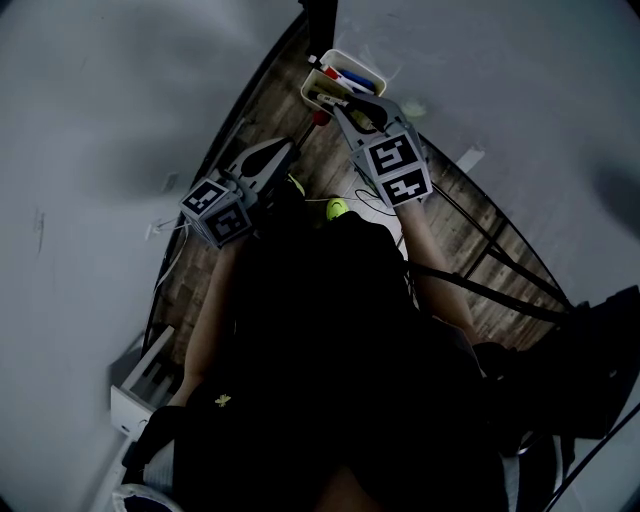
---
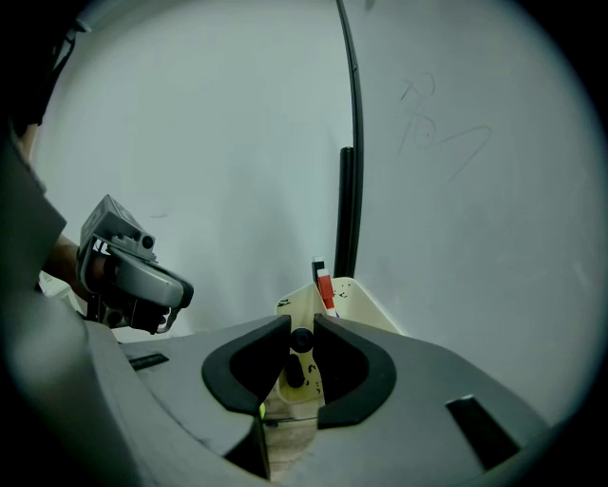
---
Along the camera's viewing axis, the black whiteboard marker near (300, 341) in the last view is 9.8 cm out.
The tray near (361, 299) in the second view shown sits 15.9 cm from the camera.
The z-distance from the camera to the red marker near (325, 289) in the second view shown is 14.9 cm.
